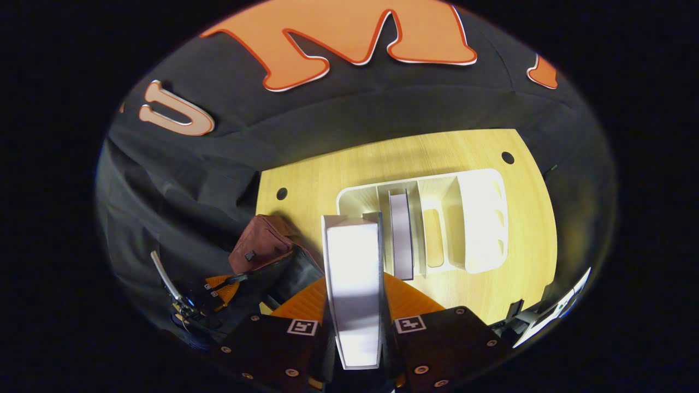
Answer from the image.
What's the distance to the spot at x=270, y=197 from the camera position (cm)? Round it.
Approx. 66 cm.

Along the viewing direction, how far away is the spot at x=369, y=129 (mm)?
Approx. 453 mm.

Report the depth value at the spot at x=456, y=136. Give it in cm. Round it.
Approx. 51 cm.

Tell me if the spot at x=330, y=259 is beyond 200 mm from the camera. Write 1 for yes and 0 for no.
0

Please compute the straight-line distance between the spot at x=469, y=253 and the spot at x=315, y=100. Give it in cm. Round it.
Approx. 45 cm.

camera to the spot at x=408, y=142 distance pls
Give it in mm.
Approx. 560 mm.

